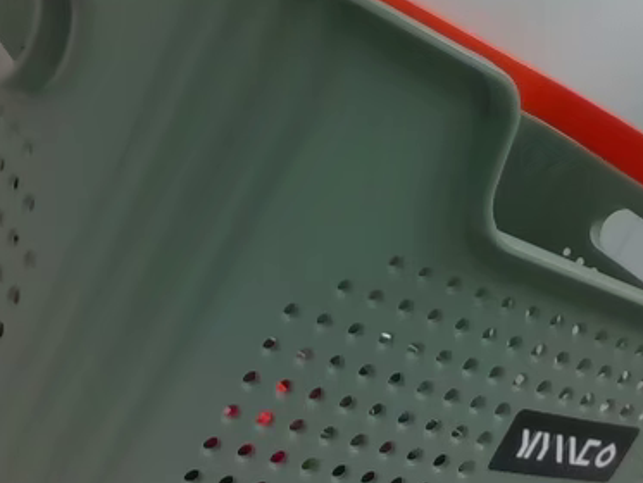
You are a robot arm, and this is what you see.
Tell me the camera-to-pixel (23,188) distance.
27.0 centimeters
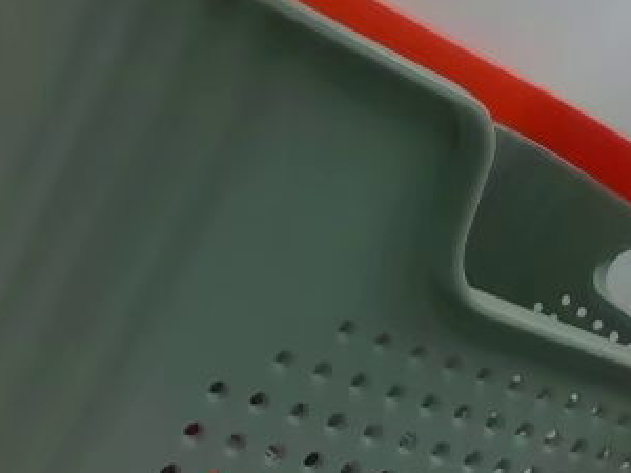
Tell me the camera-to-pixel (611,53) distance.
62.3 centimeters
